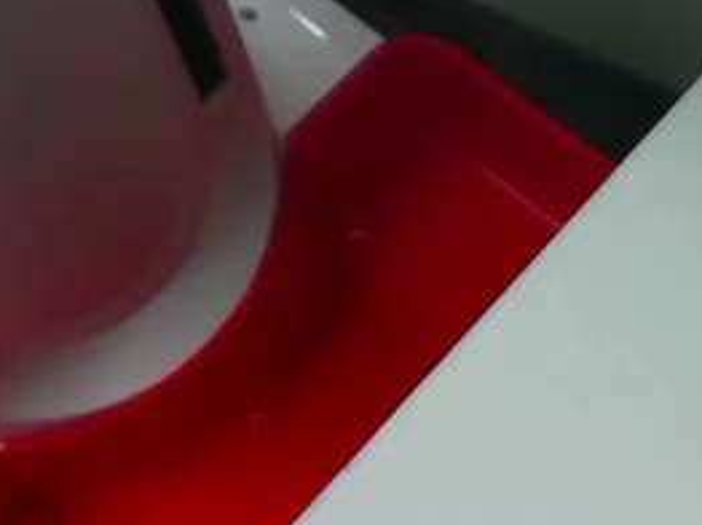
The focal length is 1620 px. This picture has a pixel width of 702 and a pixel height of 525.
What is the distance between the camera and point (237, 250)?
738 mm

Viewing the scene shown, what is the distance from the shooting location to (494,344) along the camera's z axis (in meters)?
0.259

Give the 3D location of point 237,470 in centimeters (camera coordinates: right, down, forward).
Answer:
(-5.4, 9.9, 78.6)

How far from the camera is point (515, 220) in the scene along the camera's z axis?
819mm

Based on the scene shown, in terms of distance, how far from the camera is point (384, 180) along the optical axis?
83.0 centimetres

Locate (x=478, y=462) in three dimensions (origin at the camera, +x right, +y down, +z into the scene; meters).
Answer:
(0.020, 0.031, 0.252)

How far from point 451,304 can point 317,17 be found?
188mm

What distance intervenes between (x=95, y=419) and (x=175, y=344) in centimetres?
4.7

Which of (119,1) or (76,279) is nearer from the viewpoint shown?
(119,1)

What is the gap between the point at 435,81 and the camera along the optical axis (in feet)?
2.600

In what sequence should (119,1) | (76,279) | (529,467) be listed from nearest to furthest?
(529,467)
(119,1)
(76,279)

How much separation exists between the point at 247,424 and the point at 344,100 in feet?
0.534

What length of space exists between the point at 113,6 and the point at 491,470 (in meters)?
0.389

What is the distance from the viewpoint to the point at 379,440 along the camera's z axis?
0.256 meters

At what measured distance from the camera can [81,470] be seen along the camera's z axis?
766 millimetres

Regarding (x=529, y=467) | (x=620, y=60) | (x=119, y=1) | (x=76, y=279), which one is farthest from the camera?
(x=620, y=60)

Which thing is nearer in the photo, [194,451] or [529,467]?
[529,467]

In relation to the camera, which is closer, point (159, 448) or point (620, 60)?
point (159, 448)

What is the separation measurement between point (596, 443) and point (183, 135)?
456 mm

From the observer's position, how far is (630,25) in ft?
3.378

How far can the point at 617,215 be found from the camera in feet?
0.872

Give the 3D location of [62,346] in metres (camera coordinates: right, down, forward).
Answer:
(-0.122, 0.036, 0.720)

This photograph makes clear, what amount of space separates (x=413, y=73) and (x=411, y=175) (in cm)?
6.4
